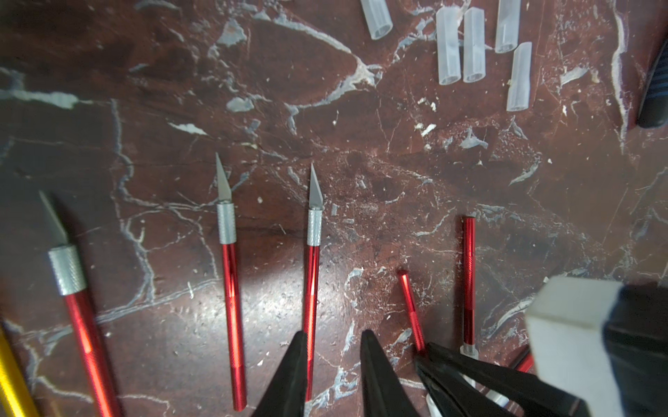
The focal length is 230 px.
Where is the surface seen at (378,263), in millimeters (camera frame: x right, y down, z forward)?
(31, 35, 158)

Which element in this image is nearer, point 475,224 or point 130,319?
point 130,319

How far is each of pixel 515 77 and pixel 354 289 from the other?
0.18 metres

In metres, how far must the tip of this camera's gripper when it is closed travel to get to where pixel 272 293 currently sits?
0.06

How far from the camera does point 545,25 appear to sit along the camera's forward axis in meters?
0.17

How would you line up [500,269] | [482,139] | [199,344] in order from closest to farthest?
1. [199,344]
2. [482,139]
3. [500,269]

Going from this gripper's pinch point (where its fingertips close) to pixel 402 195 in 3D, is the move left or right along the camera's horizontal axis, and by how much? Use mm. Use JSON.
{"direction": "right", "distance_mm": 47}

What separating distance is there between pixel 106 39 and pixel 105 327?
0.13 m

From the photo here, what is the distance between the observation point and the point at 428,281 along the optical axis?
6.80 inches

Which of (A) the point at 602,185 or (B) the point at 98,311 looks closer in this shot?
(B) the point at 98,311

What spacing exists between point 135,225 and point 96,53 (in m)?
0.07

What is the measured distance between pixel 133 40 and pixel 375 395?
164 millimetres

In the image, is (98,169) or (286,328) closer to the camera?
(98,169)

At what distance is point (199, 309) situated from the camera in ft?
0.42

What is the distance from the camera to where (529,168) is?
0.19 m

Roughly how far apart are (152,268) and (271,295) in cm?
6.2

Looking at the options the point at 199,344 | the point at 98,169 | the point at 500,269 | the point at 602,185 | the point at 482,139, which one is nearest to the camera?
the point at 98,169

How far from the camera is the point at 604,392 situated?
72mm

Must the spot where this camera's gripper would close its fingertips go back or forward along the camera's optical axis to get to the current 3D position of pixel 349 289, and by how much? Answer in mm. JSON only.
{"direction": "forward", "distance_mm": 59}

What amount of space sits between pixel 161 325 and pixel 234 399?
0.06 metres

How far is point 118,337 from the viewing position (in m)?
0.12

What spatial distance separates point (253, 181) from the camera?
129 mm

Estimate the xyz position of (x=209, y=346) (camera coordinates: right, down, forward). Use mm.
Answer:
(-70, 74, 132)

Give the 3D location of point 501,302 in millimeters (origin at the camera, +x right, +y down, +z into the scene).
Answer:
(145, 75, 199)

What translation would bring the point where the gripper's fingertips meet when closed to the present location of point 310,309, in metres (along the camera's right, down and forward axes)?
(-0.013, 0.008, 0.048)

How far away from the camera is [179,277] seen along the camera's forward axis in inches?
4.86

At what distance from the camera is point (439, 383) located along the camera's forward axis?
0.15 meters
